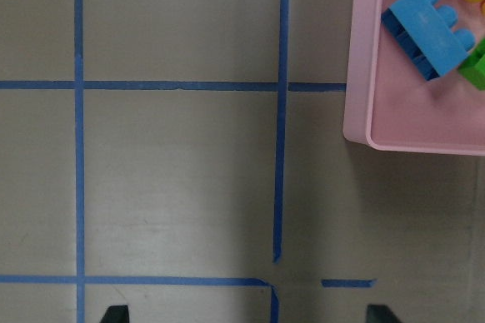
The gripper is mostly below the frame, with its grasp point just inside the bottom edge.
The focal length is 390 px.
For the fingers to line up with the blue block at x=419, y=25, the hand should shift 198 mm right.
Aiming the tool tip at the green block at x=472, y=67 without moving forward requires 265 mm right and 143 mm up.
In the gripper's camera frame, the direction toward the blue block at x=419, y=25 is up.
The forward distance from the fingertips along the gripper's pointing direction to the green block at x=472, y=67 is 286 mm.
